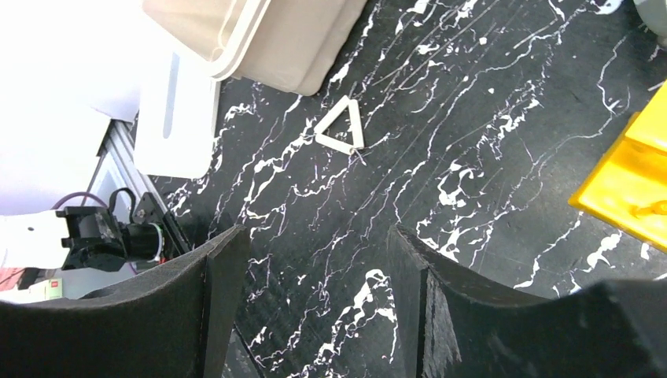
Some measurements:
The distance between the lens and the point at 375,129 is 36.5 cm.
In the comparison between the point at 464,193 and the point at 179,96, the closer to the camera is the point at 464,193.
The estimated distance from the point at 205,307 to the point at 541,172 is 27.6 cm.
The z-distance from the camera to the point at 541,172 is 27.5 cm.
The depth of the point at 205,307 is 9.8 cm.
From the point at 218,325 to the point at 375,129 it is 29.0 cm.
